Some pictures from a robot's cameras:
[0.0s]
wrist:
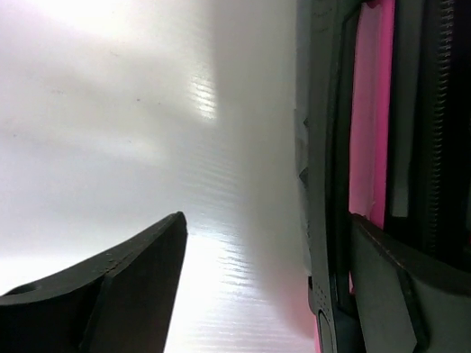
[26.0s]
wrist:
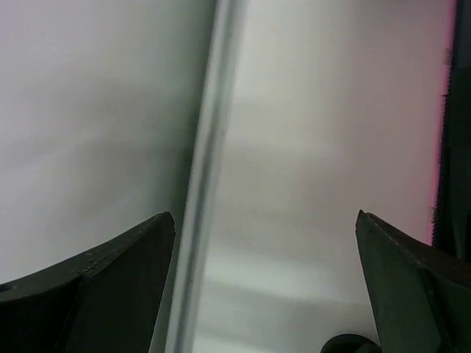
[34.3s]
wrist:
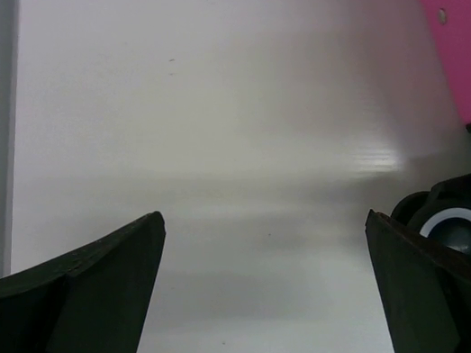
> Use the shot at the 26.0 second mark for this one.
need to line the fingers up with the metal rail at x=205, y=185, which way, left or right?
My answer: left.
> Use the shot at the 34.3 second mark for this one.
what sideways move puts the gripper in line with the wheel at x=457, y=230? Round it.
Estimate: 4 in to the right.
